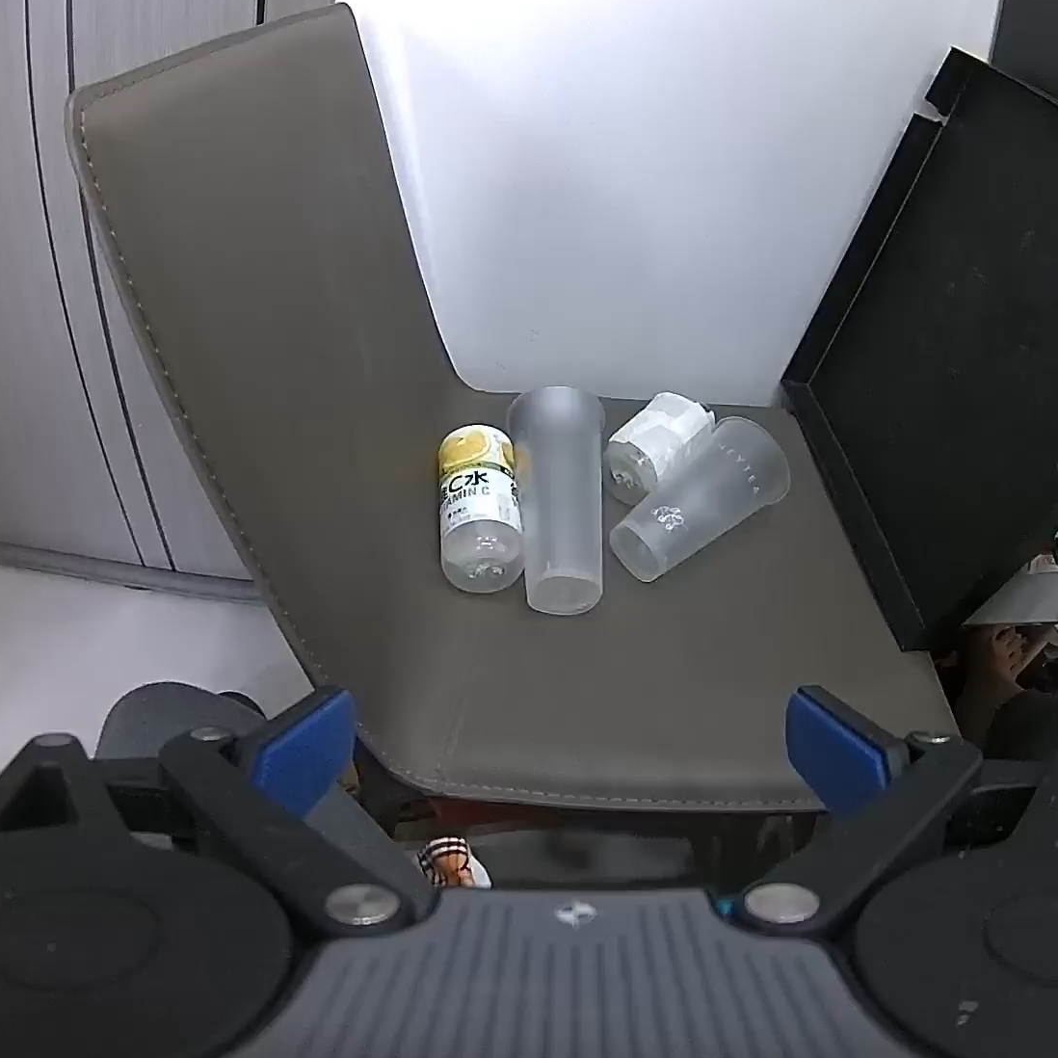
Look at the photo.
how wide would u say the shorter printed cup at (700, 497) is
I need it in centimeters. 7.0 centimeters.
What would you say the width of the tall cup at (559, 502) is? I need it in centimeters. 6.4 centimeters.
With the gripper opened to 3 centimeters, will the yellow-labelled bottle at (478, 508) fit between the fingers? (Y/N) N.
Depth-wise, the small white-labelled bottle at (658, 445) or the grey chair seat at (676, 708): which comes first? The grey chair seat.
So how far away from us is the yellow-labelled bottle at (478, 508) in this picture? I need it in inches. 19.8 inches.
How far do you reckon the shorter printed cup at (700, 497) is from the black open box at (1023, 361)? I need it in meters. 0.273 meters.
